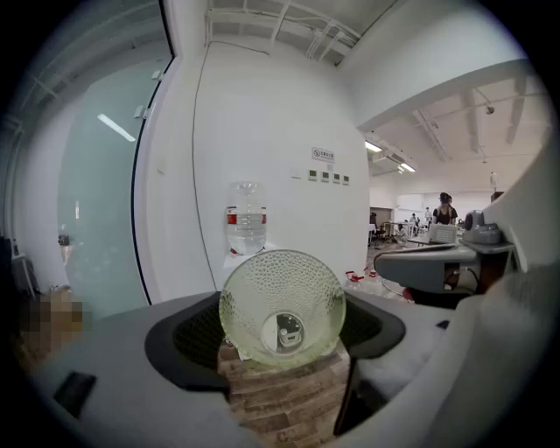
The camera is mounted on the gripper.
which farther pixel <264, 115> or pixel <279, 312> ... pixel <264, 115>
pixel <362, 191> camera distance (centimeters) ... 135.7
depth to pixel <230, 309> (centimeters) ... 8.5
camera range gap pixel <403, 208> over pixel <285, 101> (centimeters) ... 420.3
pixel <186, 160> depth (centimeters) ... 78.0
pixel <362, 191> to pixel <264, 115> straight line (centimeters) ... 128.3
